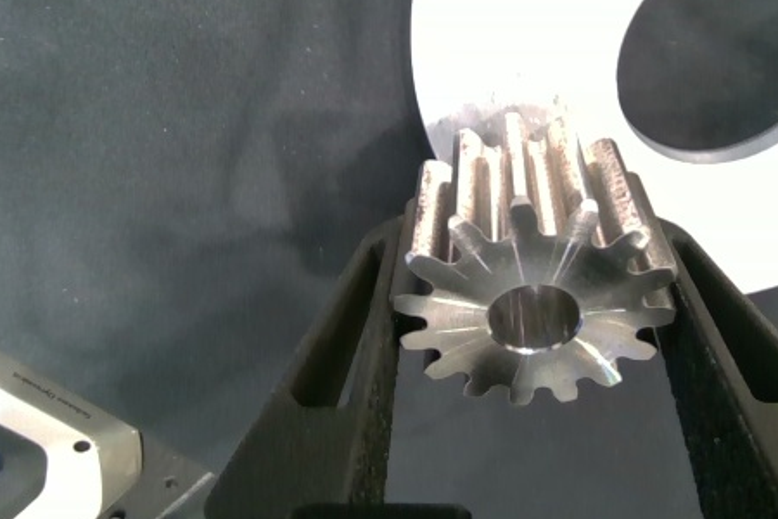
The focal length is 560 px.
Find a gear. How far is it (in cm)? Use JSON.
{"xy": [542, 258], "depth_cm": 8.9}
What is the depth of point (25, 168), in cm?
15.1
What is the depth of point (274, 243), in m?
0.17
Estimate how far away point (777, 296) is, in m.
0.17
